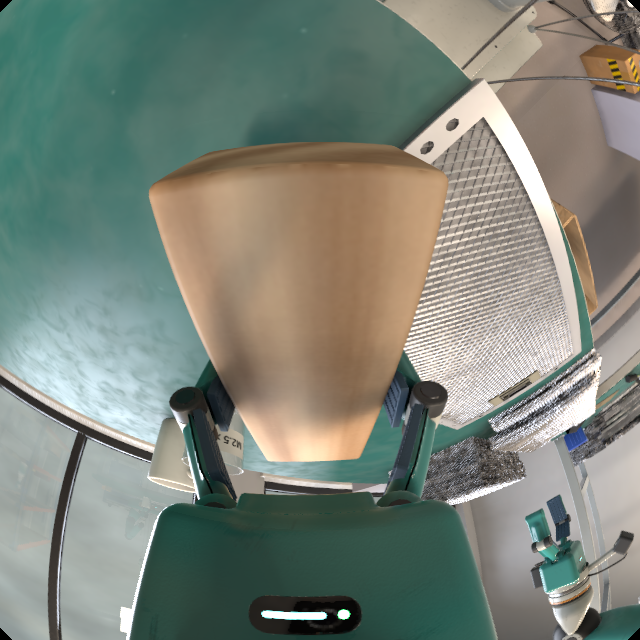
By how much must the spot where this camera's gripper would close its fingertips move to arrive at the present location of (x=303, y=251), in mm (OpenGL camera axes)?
(2, 39, 73)

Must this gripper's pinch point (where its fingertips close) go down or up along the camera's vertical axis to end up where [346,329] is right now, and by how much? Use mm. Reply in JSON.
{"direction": "up", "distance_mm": 20}

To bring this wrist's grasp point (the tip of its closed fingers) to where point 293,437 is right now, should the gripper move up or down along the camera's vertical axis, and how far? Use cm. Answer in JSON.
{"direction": "down", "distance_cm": 4.3}

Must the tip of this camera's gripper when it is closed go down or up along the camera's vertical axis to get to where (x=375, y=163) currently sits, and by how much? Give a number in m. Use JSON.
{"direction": "up", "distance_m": 0.056}

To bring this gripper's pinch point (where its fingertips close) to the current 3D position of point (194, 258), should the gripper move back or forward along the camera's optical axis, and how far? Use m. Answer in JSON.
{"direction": "back", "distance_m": 0.074}

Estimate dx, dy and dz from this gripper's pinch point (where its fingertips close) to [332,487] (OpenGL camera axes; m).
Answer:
(0.090, -1.099, -1.417)

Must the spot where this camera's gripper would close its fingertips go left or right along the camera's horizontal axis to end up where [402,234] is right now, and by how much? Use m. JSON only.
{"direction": "right", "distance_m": 0.025}

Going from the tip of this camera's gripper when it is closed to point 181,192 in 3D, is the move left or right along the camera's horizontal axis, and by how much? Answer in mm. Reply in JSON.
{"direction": "left", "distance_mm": 24}

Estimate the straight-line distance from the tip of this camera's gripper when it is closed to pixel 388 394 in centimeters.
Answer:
4.3

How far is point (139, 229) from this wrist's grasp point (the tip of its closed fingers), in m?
0.139

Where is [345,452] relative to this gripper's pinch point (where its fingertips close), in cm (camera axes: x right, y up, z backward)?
(2.3, -6.6, -3.1)

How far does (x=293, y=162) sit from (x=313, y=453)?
0.167 m

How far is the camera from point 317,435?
13.9 cm

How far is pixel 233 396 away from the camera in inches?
4.19

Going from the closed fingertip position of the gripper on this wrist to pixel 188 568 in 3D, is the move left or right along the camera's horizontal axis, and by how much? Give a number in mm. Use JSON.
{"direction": "left", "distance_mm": 19}

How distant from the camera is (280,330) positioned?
0.079 meters

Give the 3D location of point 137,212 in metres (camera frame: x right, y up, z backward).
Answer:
(-0.115, 0.068, -0.132)

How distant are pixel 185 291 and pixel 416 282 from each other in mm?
63

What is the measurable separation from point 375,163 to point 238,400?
102 millimetres

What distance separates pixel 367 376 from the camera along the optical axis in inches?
3.89
